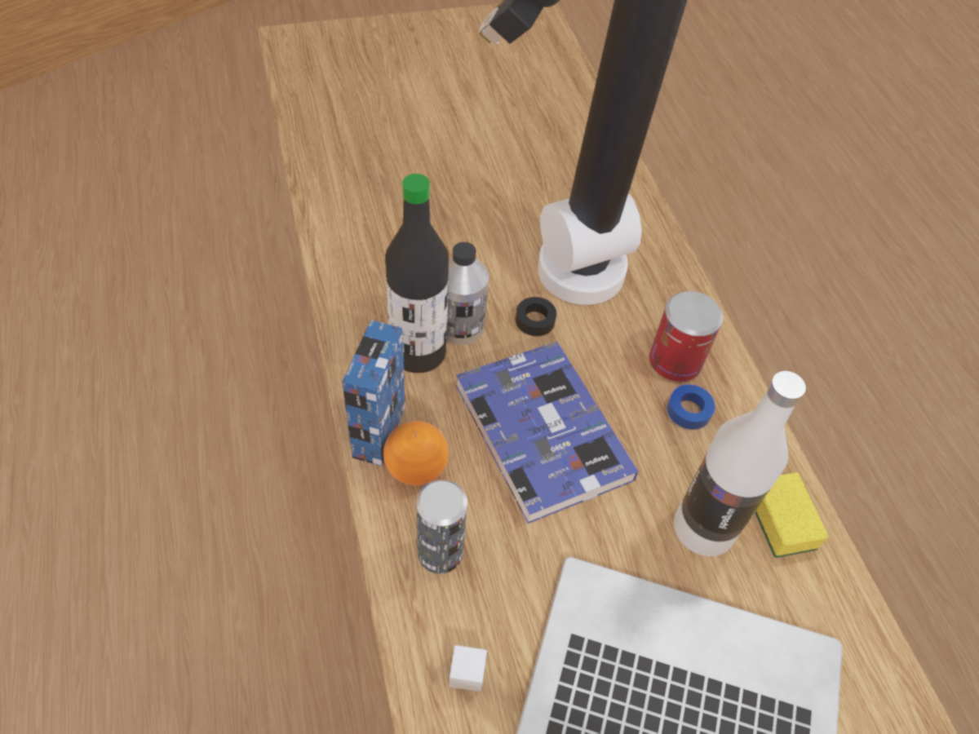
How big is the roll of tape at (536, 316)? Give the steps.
Actual size: about 5.5 cm
Opposite edges: (516, 313), (555, 319)
Apparent size = sqrt((555 - 516)^2 + (319 - 313)^2) = 39 px
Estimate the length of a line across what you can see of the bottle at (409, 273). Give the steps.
Actual size: about 7.3 cm
Opposite edges: (386, 273), (448, 273)
Apparent size = 448 - 386 = 62 px
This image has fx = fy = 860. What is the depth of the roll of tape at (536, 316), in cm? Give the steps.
Distance = focal length * actual size / apparent size = 860 * 5.5 / 39 = 121.3 cm
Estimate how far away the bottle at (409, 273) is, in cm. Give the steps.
Distance = focal length * actual size / apparent size = 860 * 7.3 / 62 = 101.3 cm
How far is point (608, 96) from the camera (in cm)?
98.1
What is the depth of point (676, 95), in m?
2.72
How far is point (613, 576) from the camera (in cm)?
98.9
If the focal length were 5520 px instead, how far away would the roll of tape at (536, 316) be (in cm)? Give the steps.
Distance = focal length * actual size / apparent size = 5520 * 5.5 / 39 = 778.5 cm
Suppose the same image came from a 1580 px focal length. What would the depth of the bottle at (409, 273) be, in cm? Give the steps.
Distance = focal length * actual size / apparent size = 1580 * 7.3 / 62 = 186.0 cm
